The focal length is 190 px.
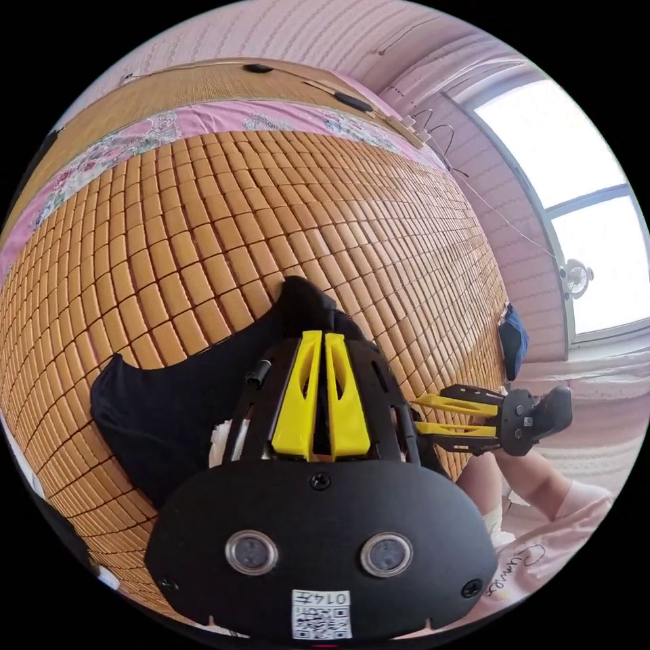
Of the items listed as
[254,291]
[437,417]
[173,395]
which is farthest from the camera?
[437,417]

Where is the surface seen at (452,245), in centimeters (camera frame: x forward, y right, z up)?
(38.8, 31.3, 21.5)

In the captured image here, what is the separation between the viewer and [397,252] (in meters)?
0.271

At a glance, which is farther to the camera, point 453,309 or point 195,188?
point 453,309

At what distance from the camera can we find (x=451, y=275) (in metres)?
0.353

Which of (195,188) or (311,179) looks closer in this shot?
(195,188)

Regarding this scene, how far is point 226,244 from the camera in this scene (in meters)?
0.160

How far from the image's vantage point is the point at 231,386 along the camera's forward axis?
0.146m

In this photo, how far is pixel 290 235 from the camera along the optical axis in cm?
19.3

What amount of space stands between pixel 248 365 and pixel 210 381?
35 millimetres

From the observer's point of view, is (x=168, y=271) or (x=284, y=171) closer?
(x=168, y=271)

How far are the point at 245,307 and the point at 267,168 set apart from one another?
197 millimetres

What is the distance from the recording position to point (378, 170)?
0.302 meters

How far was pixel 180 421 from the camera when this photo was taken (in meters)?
0.117

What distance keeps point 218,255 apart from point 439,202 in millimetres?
580

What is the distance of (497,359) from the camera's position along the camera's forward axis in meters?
0.444

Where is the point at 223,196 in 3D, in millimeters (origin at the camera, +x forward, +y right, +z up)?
(162, -116, 151)

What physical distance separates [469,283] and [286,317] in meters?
0.472

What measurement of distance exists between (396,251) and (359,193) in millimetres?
113

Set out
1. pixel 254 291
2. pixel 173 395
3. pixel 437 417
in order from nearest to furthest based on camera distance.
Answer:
pixel 173 395 < pixel 254 291 < pixel 437 417

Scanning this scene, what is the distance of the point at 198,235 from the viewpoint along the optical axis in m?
0.147

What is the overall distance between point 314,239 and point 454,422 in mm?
399

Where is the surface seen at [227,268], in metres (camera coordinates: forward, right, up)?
(0.159, -0.094, 0.059)
